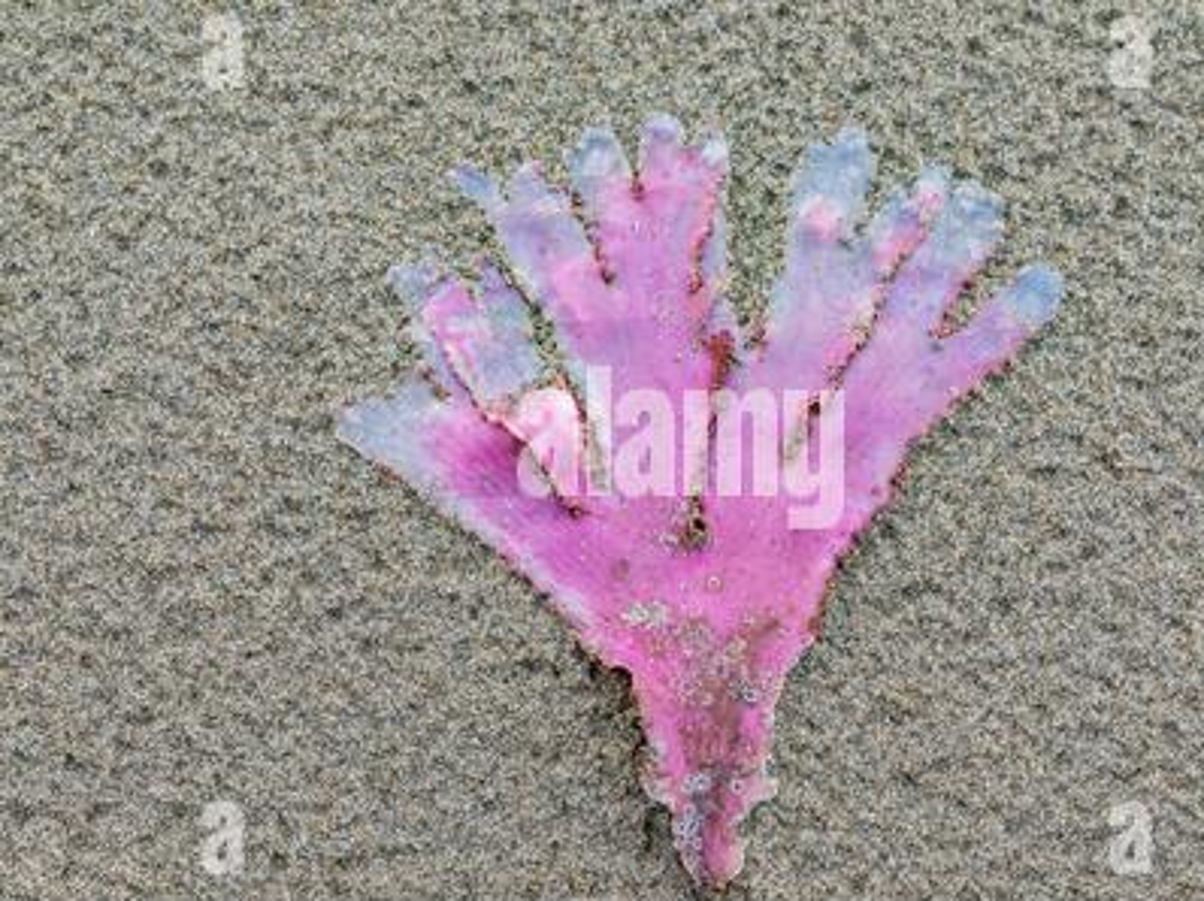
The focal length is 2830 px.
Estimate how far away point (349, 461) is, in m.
0.51
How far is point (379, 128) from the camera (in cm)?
51.5
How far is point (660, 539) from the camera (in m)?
0.51
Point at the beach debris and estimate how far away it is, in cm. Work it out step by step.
Pixel: (691, 421)
Endpoints: (648, 790), (848, 131)
Size in the image = √((848 - 648)² + (790 - 131)²) = 689 px
Physical size ≈ 12.5 cm
Distance = focal length · physical size / size in the image = 2830 · 12.5 / 689 = 51.3 cm
